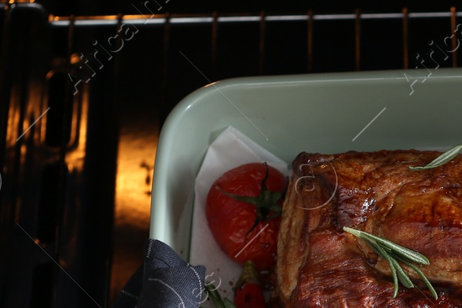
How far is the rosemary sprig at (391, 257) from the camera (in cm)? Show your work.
Endpoints: (343, 227), (437, 299)
Real size ≈ 4.7 cm
Size in the image = sqrt((437 - 343)^2 + (299 - 227)^2) = 118 px
Focal length ≈ 1800 px
Depth = focal length * real size / size in the image = 1800 * 4.7 / 118 = 71.7 cm
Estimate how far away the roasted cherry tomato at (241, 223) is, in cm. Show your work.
Endpoints: (259, 162), (259, 270)
Real size ≈ 4.6 cm
Size in the image = 270 - 162 = 108 px
Depth = focal length * real size / size in the image = 1800 * 4.6 / 108 = 76.7 cm
